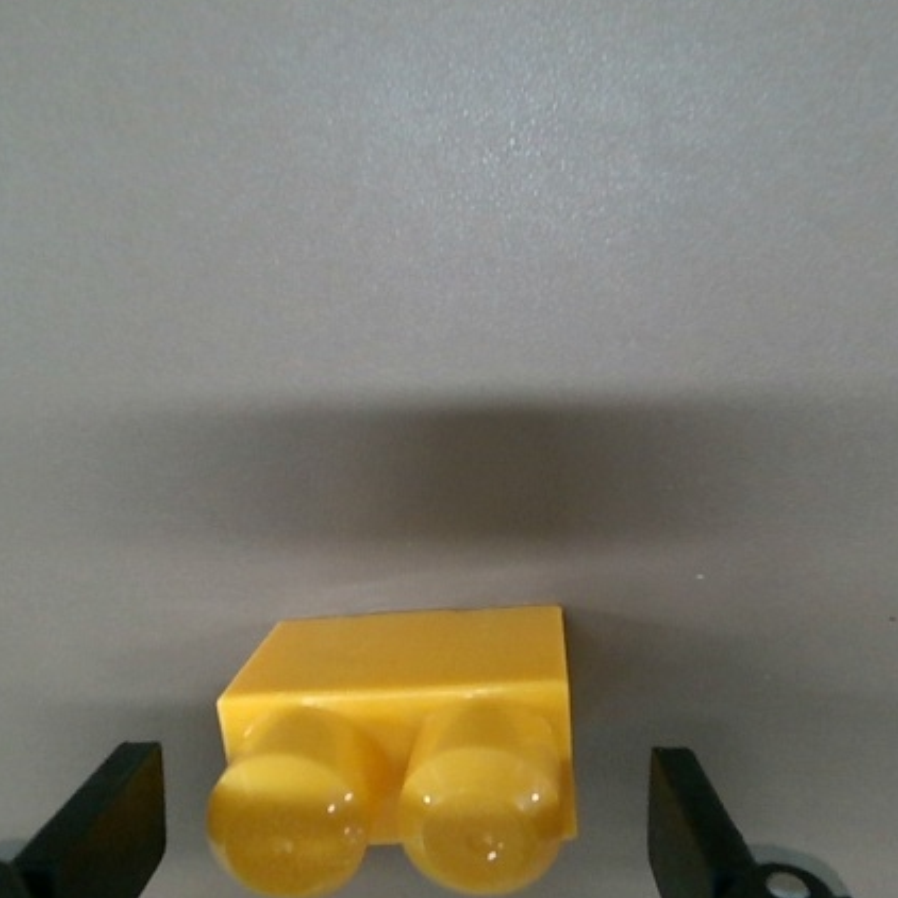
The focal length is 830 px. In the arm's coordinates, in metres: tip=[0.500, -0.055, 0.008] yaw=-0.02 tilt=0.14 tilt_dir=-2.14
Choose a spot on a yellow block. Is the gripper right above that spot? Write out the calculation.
Yellow block: pixel (405, 726)
Going straight down, the gripper lands at: (410, 765)
Error right in the picture ≈ 0.003 m
Error up in the picture ≈ 0.019 m
Picture right, in the arm's axes = (cos(yaw), sin(yaw)) = (cos(-0.02), sin(-0.02)) = (1.000, -0.020)
Picture up, in the arm's axes = (-sin(yaw), cos(yaw)) = (0.020, 1.000)
Move = error right × picture right + error up × picture up = 0.003 × (1.000, -0.020) + 0.019 × (0.020, 1.000) = (0.003, 0.019) m
Target = tip + move = (0.500, -0.055) + (0.003, 0.019) = (0.503, -0.036) m
Length of the move = √(0.003² + 0.019²) = 0.019 m
Lined up (within 0.02 m)? 0.019 < 0.02, so yes
